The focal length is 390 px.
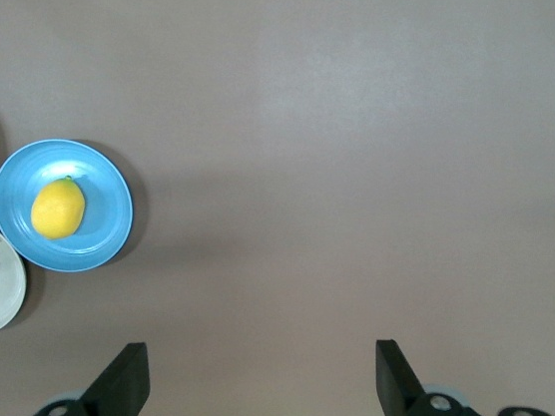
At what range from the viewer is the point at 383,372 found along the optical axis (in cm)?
13.6

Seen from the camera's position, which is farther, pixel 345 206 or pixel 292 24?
pixel 345 206

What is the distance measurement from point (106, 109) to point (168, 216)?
183mm

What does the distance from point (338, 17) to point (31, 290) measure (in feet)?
2.090

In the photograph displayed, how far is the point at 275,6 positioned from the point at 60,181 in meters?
0.394

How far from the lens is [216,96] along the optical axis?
1.869 feet

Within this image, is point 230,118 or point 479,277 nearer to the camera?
point 230,118

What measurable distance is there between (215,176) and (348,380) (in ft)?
1.367

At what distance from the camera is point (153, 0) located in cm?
54.3

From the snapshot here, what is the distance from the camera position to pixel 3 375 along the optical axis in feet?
2.161

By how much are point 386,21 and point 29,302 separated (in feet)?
2.317

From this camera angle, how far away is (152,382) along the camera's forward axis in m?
0.663

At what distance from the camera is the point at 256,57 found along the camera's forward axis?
559mm

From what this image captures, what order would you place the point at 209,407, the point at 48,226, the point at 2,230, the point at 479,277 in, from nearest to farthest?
the point at 48,226 → the point at 2,230 → the point at 479,277 → the point at 209,407

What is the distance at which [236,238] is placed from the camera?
24.12 inches

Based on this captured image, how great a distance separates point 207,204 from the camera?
601mm

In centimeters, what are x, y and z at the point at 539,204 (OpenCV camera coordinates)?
(42.0, -0.6, 60.2)

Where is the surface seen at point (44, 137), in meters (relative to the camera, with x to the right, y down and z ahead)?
(-0.347, -0.106, 0.581)

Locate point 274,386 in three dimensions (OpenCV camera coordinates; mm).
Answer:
(-6, 308, 665)

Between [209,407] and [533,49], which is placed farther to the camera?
[209,407]

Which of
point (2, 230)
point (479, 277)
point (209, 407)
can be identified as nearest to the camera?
point (2, 230)

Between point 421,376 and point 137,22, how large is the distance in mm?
726

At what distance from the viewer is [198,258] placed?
61.9cm
